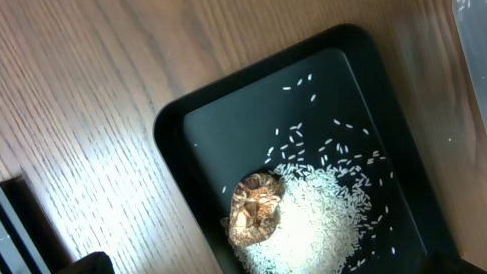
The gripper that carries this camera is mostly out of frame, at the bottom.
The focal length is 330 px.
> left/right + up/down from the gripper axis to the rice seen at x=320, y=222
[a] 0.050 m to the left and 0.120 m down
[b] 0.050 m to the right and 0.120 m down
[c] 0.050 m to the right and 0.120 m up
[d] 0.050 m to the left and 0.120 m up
b
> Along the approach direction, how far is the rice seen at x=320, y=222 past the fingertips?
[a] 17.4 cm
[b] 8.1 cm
a
